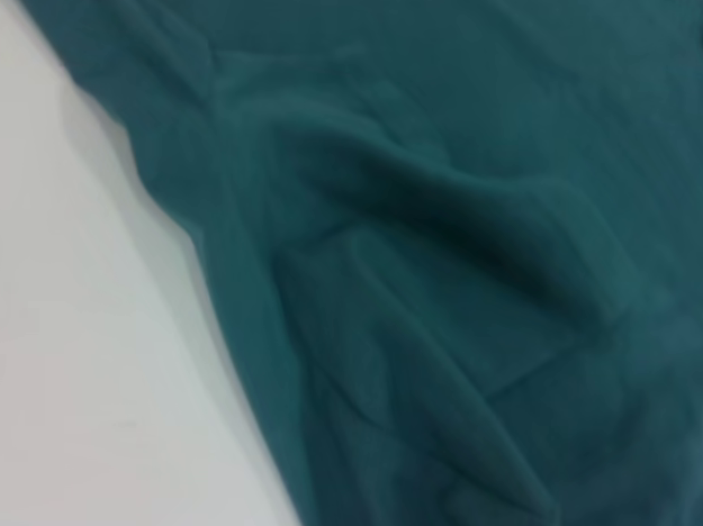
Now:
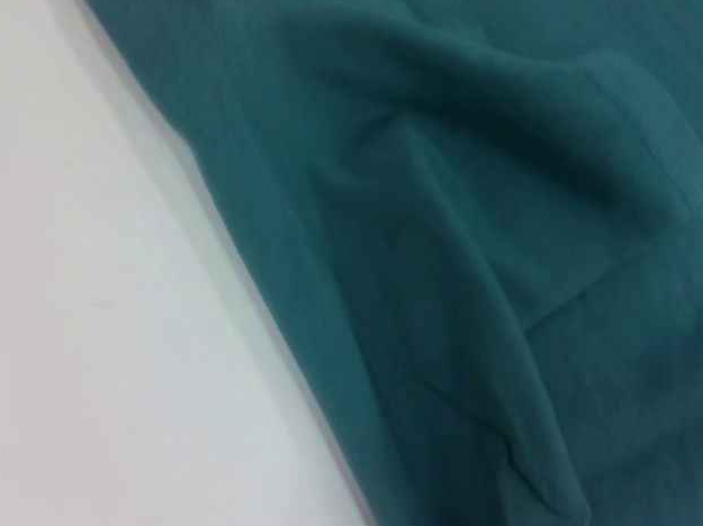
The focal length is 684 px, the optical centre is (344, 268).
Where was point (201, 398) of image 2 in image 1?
[216, 505]
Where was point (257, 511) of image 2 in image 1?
out of view
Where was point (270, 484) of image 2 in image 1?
out of view
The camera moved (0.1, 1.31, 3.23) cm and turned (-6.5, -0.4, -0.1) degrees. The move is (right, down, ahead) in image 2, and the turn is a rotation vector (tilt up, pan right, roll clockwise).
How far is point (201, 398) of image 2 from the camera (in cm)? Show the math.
Match in image 1: (216, 505)
Lens distortion: small
Without the rotation = (216, 505) rotated by (6.5, 0.4, 0.1) degrees = (225, 421)
Shift in x = 225 - 201 = 24 px
Pixels from centre = 225 - 344 = -119 px
Depth = (focal length × move right - pixels from centre × move ahead) / shift = (684 × 0.1 - (-119) × 3.23) / 24 = (68.4 - (-384.37)) / 24 = 452.77 / 24 = 18.9 cm
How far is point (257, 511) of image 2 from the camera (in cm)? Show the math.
Match in image 1: out of view, so can't triangulate
Estimated depth ≈ 18.8 cm
